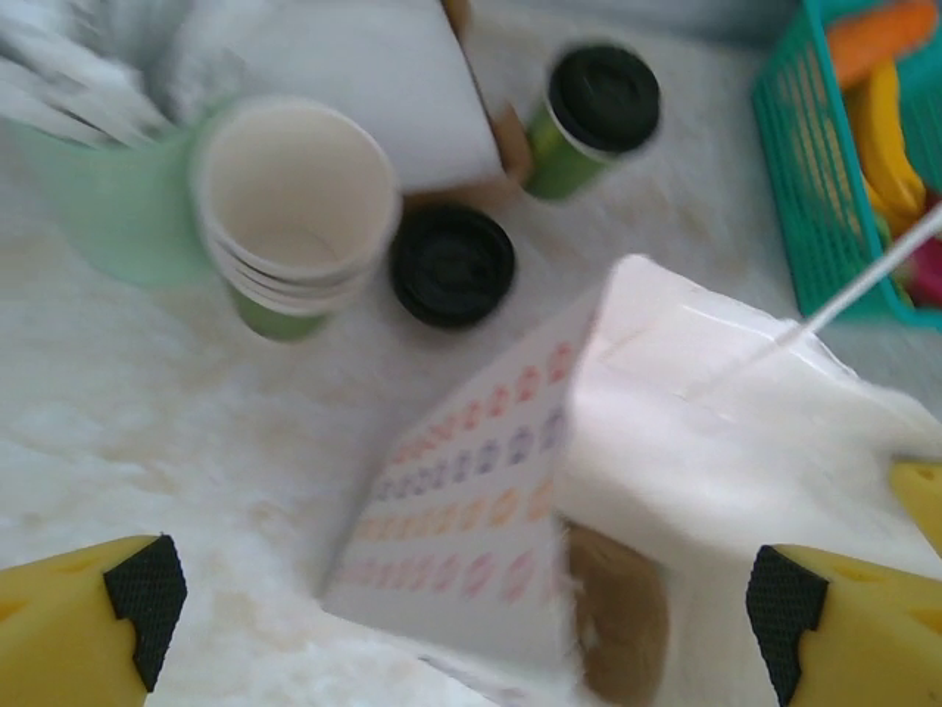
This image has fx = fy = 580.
In a mirrored copy of this image, which would be further right, the pale green cup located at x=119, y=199 or the black lid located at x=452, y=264?

the pale green cup

Compared with the spot now at the image centre, does the pale green cup slip out of the picture earlier or later when the camera turns left?

later

If a radar at the camera scanned the scene, which of the pale green cup or the black lid would give the shorter echo delay?

the pale green cup

If a sonar at the camera pinged, whose echo would come back last, the black lid or the pale green cup?

the black lid

